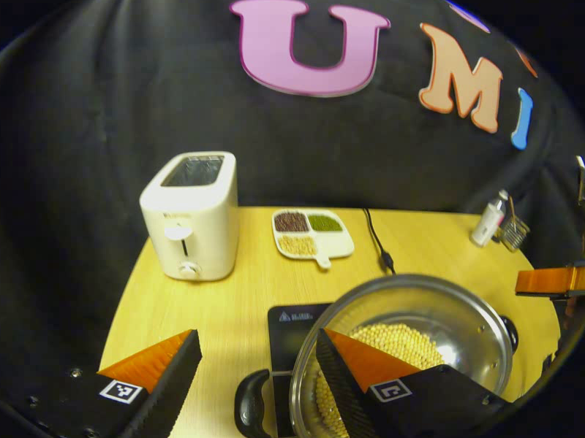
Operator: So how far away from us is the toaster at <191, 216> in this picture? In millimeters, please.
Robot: 266 mm.
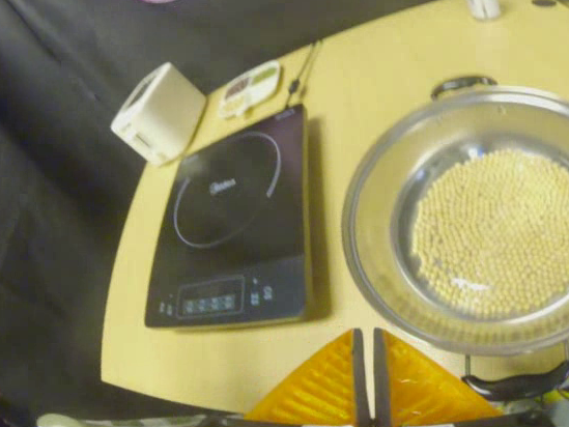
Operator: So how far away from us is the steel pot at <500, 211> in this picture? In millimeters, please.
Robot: 265 mm.
